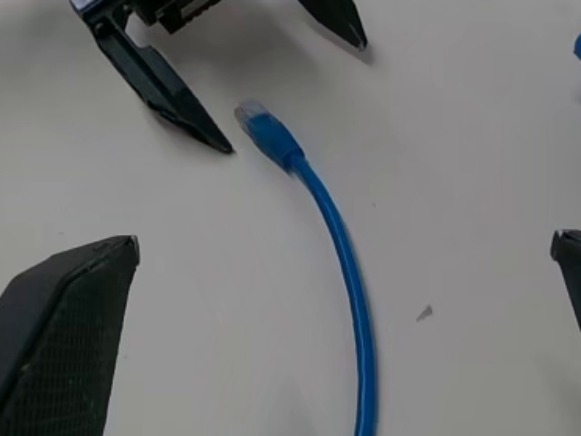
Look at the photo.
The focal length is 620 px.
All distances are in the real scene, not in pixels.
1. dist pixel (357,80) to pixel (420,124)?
About 3.8 centimetres, straight-line.
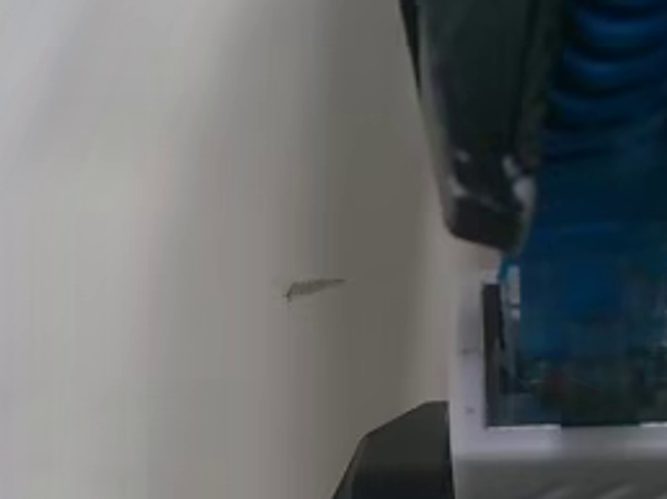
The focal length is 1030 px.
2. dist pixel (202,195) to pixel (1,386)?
About 3.6 centimetres, straight-line.
